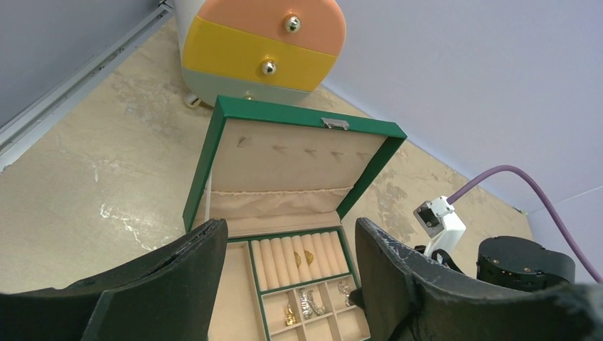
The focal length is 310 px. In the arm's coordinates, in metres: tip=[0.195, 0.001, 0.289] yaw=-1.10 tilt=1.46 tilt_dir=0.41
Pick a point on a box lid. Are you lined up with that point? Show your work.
Box lid: pixel (291, 160)
Going straight down, the gripper lands at: (179, 318)
Error right in the picture ~ 0.059 m
Error up in the picture ~ 0.144 m
Picture right, in the arm's axes = (cos(yaw), sin(yaw)) = (cos(-1.10), sin(-1.10)) = (0.454, -0.891)
Picture up, in the arm's axes = (-sin(yaw), cos(yaw)) = (0.891, 0.454)
Move = error right * picture right + error up * picture up = 0.059 * (0.454, -0.891) + 0.144 * (0.891, 0.454) = (0.155, 0.013) m
Goal = tip + move = (0.195, 0.001) + (0.155, 0.013) = (0.350, 0.014) m
Distance to move = sqrt(0.155**2 + 0.013**2) = 0.156 m
Lined up (within 0.02 m)? 0.156 >= 0.02, so no
